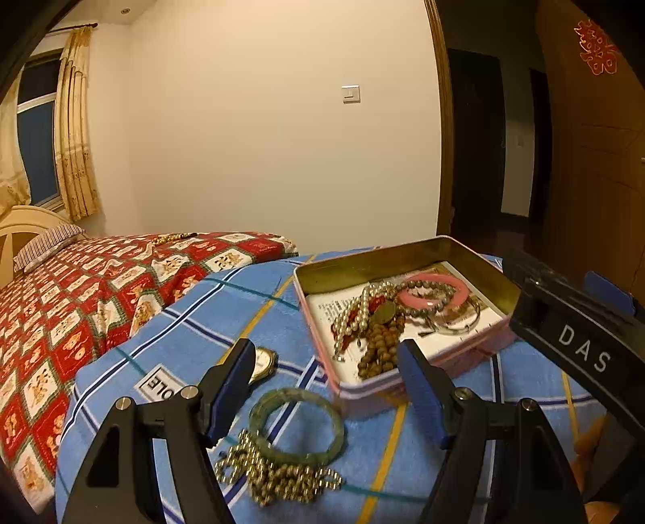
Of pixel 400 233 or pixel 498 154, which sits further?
pixel 498 154

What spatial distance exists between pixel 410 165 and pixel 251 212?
985mm

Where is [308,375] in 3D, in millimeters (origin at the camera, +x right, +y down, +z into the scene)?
(-13, 82, 197)

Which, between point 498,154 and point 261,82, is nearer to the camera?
point 261,82

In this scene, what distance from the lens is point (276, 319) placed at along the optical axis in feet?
0.844

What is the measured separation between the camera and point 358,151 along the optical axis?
1148 millimetres

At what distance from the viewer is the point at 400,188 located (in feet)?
3.903

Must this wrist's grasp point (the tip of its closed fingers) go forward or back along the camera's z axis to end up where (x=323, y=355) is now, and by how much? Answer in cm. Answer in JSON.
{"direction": "forward", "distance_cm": 3.1}

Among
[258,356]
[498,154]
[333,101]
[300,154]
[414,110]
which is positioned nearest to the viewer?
[258,356]

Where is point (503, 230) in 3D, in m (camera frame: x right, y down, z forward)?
(2.044, -0.541, 2.279)

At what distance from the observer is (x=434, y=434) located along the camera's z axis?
0.064 meters

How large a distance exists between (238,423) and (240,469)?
42mm

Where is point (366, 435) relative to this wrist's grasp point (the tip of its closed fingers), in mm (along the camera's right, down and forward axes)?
(29, 74, 15)

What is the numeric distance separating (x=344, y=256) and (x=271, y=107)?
1301 mm

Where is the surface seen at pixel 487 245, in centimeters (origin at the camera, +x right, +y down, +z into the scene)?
(149.6, -30.1, 192.9)

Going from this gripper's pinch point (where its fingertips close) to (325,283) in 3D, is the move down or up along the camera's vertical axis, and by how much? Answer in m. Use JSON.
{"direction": "up", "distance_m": 0.028}

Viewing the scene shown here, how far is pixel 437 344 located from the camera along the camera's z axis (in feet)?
0.677

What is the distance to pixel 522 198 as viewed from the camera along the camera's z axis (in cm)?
220.8

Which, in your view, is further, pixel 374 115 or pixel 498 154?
pixel 498 154

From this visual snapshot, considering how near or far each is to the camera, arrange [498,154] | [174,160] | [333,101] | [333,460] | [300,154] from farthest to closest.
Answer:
[498,154] → [174,160] → [300,154] → [333,101] → [333,460]

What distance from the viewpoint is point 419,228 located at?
127.1 cm

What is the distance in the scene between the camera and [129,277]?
0.369 metres

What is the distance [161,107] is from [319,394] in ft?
6.900

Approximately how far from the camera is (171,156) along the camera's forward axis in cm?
140.6

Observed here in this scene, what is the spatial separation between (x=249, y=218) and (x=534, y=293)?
160.4 centimetres

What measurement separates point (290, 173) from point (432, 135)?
79.0 centimetres

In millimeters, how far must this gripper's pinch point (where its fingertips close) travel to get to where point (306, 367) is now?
86
